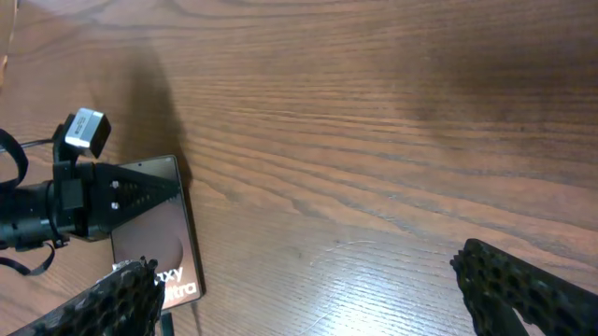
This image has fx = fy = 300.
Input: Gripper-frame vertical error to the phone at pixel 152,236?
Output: Down: 13.2 cm.
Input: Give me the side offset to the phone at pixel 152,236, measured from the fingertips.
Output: Left: 15.6 cm.
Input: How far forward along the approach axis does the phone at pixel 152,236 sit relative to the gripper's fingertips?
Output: 19.1 cm.
